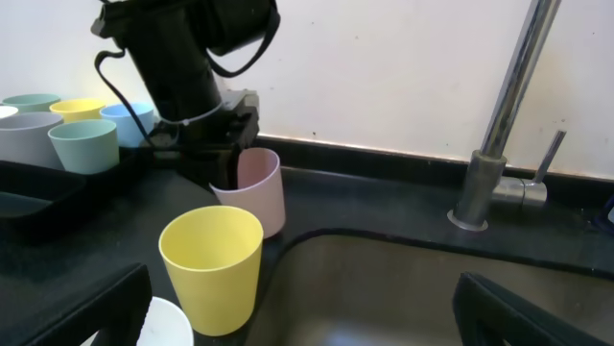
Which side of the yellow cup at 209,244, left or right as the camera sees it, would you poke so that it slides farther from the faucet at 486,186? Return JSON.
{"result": "right"}

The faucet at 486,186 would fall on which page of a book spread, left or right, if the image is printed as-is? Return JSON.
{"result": "right"}

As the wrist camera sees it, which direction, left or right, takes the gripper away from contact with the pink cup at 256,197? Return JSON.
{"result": "right"}

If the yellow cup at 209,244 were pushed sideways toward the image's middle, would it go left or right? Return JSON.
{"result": "right"}

